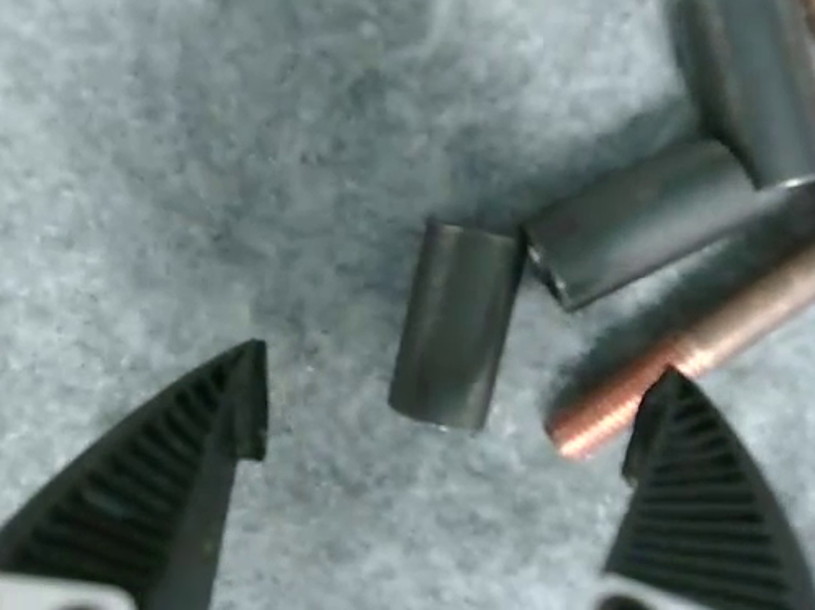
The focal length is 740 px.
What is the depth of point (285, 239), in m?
0.140
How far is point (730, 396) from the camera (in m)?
0.130
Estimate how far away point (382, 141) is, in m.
0.137
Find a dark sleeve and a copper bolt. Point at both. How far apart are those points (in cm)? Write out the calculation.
Dark sleeve: pixel (454, 319), depth: about 12.2 cm
Copper bolt: pixel (696, 350), depth: about 12.4 cm
Offset across the image: about 4.1 cm
Depth offset = 12.4 - 12.2 = 0.2 cm
Distance = sqrt(offset across the image^2 + depth offset^2) = sqrt(4.1^2 + 0.2^2) = 4.1 cm
